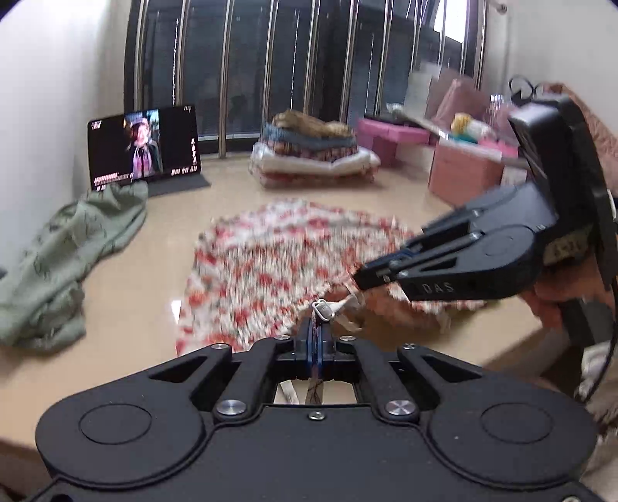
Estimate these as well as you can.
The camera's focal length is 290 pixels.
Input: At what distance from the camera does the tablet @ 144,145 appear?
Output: 56.8 cm
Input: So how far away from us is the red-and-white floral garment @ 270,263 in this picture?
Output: 33.4 cm
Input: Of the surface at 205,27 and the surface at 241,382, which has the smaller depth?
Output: The surface at 241,382
